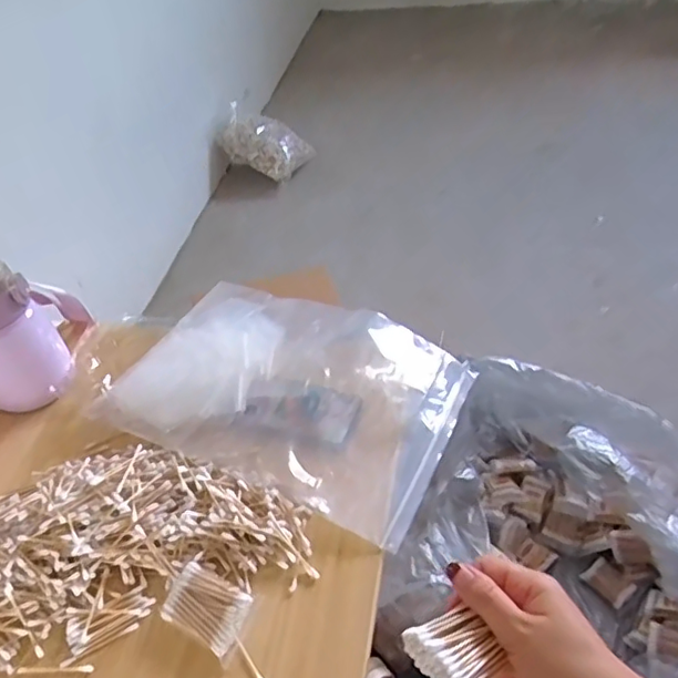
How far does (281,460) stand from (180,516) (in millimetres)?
121

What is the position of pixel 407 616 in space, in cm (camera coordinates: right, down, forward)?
(10.3, 41.8, 96.0)

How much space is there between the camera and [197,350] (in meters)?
0.791

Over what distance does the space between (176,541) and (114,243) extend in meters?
1.580

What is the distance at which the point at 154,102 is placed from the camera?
6.598ft

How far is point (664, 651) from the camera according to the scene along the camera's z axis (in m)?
0.967

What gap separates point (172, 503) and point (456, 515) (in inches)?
23.51

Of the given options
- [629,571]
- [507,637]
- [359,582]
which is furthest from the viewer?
[629,571]

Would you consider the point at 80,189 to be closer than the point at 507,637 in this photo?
No

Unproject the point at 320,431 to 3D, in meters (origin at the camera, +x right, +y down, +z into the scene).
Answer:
(-0.020, 0.102, 0.707)

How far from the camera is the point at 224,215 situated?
2.154 meters

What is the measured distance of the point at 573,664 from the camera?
1.165 feet

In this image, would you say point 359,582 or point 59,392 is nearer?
point 359,582

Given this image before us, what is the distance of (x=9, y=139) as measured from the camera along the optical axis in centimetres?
182.3

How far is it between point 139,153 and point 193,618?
1.757m

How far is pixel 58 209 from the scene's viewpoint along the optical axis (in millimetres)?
1932

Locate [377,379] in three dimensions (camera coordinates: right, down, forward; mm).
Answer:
(46, 48, 759)

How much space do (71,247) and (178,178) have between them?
16.12 inches

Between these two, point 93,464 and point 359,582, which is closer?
point 359,582

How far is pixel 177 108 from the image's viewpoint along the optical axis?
2062 mm

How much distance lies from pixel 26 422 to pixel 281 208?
63.51 inches

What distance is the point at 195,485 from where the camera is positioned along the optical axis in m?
0.649

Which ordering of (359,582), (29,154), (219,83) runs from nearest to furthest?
1. (359,582)
2. (29,154)
3. (219,83)
